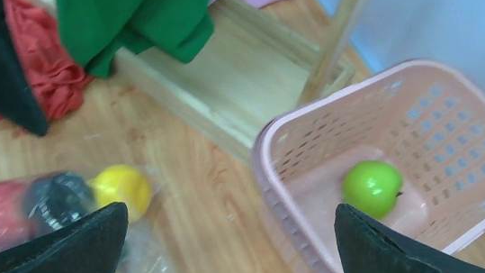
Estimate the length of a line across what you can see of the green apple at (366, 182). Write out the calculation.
Real size ≈ 6.9 cm
Endpoints: (348, 172), (396, 199)
Size in pixels = √((396 - 348)² + (199 - 172)²) = 55 px
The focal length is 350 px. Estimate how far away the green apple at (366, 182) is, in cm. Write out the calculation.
Depth = focal length · real size / size in pixels = 350 · 6.9 / 55 = 43.9 cm
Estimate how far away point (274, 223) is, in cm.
40.1
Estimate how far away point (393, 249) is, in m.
0.095
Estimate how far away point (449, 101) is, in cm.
43.2
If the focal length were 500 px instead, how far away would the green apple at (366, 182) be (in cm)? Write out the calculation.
Depth = focal length · real size / size in pixels = 500 · 6.9 / 55 = 62.7 cm
